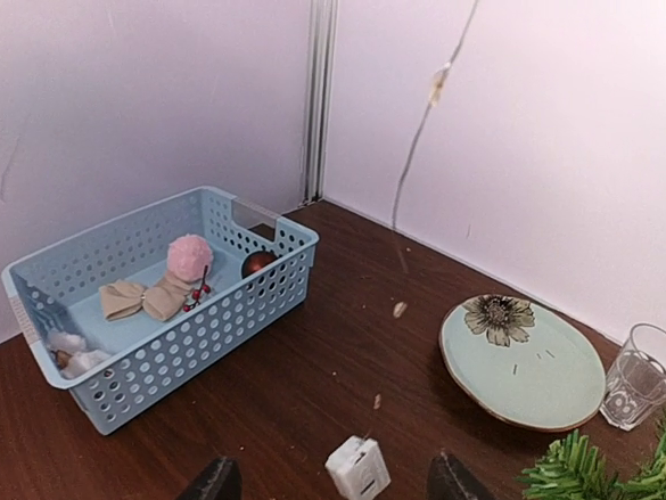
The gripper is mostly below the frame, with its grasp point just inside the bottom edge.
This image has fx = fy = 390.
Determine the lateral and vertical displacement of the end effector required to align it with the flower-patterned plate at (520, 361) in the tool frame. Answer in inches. Right: 8.1 inches, down: 6.0 inches.
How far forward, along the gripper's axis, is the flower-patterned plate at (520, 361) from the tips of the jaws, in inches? About 9.5 inches.
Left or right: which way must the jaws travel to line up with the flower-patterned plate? Right.
